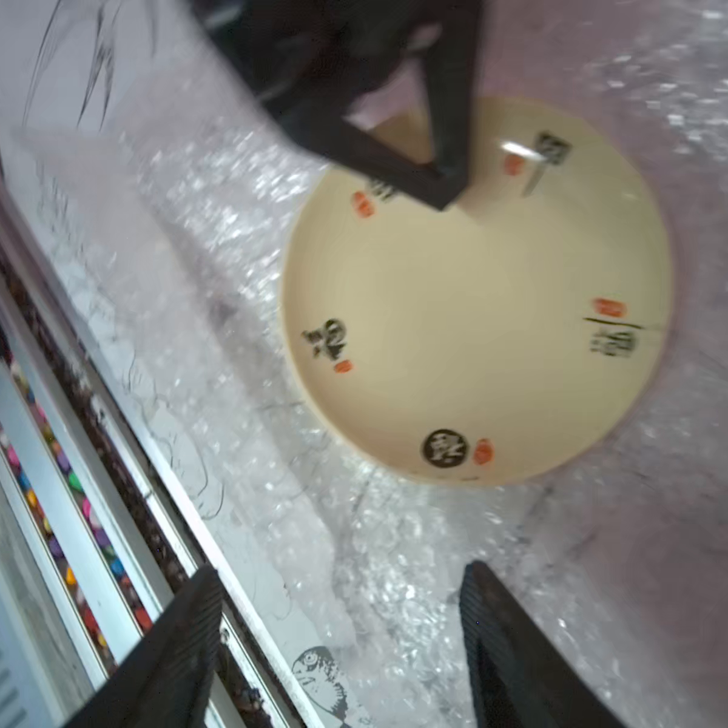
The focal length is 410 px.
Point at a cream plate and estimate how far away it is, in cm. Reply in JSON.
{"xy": [477, 324], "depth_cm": 18.3}
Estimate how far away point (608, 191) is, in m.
0.164
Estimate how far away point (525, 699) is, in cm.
6.6
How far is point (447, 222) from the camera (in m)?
0.189
